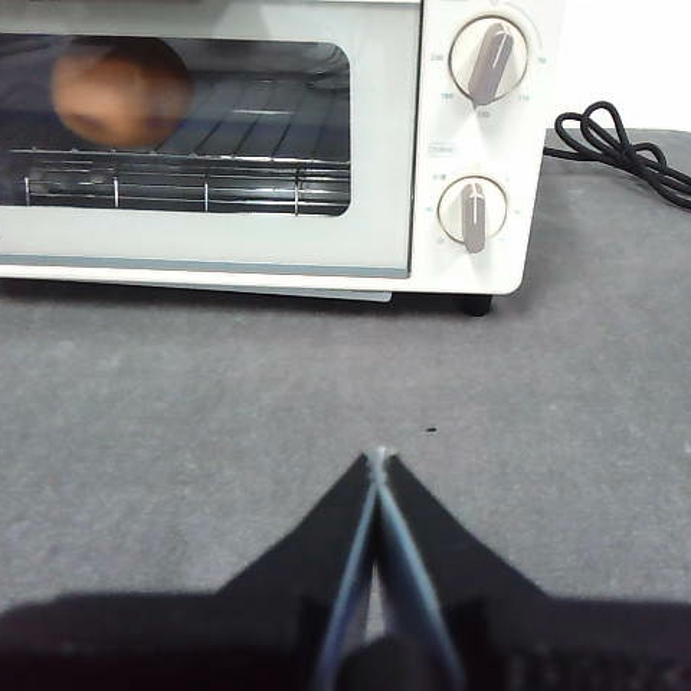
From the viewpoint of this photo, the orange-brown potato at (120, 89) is 33 centimetres away.
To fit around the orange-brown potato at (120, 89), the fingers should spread 7 centimetres.
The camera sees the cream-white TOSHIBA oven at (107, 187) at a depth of 36 centimetres.
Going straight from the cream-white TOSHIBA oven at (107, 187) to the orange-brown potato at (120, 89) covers 5 centimetres.
